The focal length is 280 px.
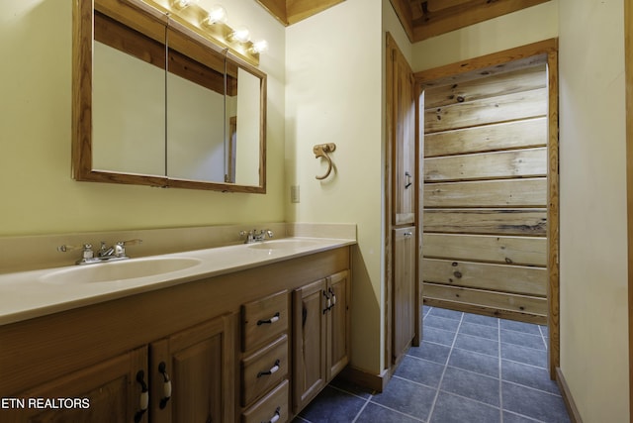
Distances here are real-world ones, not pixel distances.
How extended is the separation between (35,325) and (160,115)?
1.00 meters

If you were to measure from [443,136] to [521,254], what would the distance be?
1365mm

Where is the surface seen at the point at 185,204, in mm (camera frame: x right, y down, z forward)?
(-642, -34, 1390)

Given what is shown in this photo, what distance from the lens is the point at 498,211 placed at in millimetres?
2740

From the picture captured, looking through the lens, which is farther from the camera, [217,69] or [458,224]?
[458,224]

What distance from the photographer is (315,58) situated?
1863mm

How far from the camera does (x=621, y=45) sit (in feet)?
2.96

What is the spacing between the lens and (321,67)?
1.83 metres

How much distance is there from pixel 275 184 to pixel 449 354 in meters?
1.72

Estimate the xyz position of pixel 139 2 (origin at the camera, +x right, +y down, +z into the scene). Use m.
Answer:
(-0.74, -0.87, 1.18)

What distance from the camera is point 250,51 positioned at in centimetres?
171

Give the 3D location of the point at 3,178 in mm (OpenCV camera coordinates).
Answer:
(-980, -102, 888)

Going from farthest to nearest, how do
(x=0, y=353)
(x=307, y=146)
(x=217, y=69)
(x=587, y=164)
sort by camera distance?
(x=307, y=146) → (x=217, y=69) → (x=587, y=164) → (x=0, y=353)

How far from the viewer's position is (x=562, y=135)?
1.62 meters

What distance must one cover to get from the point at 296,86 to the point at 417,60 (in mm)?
975

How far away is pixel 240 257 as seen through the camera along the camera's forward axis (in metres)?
1.14

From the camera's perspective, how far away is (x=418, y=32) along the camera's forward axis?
7.01 ft

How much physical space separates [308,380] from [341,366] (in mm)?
327

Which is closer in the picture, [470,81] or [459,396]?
[459,396]

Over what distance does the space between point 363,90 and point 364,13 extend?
45 cm

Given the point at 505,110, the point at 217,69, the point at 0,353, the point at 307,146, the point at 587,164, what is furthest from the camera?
the point at 505,110

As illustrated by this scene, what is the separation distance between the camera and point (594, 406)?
1.12 m

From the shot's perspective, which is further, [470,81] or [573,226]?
[470,81]
